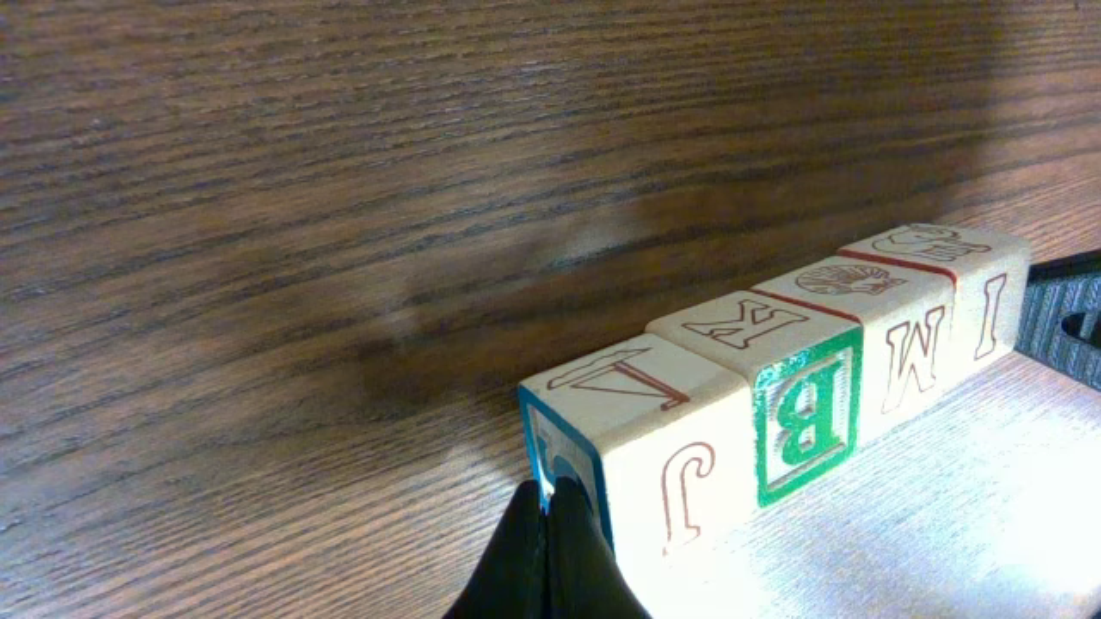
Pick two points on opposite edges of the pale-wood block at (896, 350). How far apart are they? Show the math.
Physical size ~ 3.8 cm
Edge pixels: (833, 258), (931, 401)
Size in the image = sqrt((931 - 833)**2 + (401 - 258)**2) = 173 px
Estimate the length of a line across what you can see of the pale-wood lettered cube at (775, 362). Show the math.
Physical size ~ 4.0 cm
Edge pixels: (732, 295), (839, 461)
Size in the image = sqrt((839 - 732)**2 + (461 - 295)**2) = 197 px
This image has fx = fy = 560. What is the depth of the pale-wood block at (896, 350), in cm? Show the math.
Depth = focal length * physical size / size in the image = 560 * 3.8 / 173 = 12.3 cm
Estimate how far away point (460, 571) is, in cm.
11.3
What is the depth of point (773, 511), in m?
0.158
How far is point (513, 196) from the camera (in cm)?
9.9
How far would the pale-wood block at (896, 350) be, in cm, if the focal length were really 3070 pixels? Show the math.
Depth = focal length * physical size / size in the image = 3070 * 3.8 / 173 = 67.4 cm
